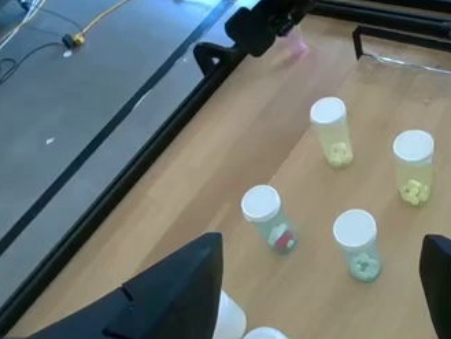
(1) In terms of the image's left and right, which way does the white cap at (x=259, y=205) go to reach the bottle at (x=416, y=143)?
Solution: right
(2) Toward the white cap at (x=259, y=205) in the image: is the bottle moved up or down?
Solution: down
